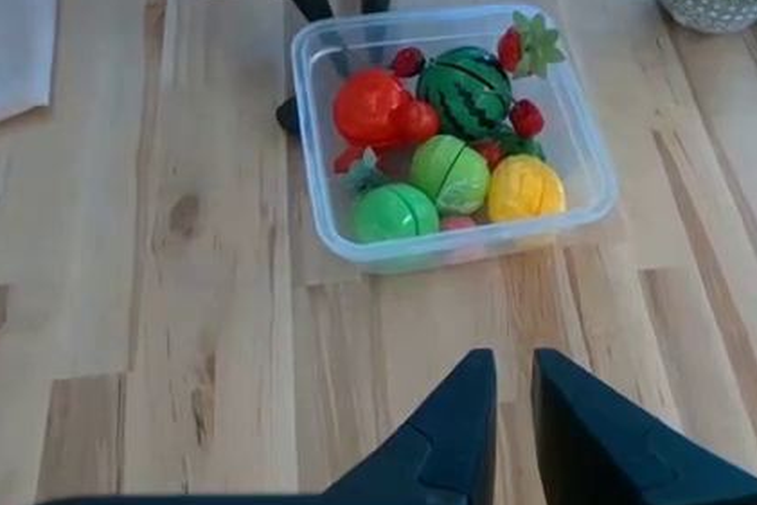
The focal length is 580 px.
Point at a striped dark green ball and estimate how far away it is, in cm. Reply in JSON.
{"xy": [468, 87], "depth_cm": 38.0}
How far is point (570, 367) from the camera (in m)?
0.095
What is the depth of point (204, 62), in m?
0.459
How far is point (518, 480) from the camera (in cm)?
33.4
